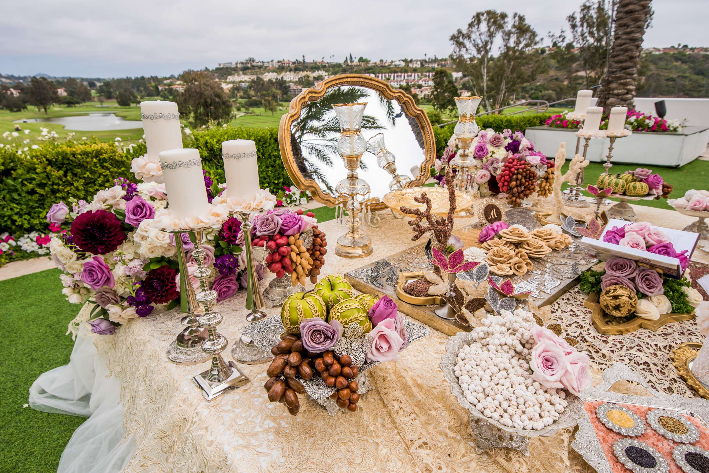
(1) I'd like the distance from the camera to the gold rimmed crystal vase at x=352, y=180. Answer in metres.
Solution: Approx. 1.342 metres
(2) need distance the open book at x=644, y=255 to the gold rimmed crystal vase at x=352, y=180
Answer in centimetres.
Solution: Approx. 78.1 centimetres
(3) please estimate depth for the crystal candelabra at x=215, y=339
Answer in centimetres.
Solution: Approx. 79.8 centimetres
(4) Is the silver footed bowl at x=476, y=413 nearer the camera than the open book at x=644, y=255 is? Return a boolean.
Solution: True
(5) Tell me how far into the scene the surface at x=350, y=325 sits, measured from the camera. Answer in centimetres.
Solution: Approx. 68.5 centimetres
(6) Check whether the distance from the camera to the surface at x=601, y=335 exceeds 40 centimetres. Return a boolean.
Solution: True
